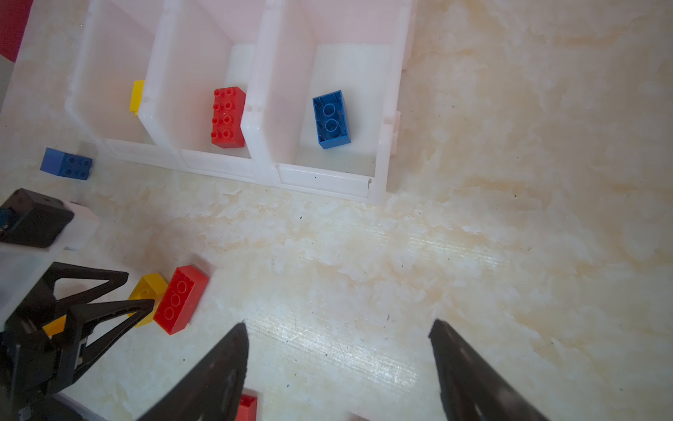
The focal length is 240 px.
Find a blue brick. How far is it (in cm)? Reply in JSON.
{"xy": [328, 104], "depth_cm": 24.7}
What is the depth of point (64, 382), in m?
0.20
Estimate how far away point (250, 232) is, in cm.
28.2
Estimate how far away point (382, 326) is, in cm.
23.7
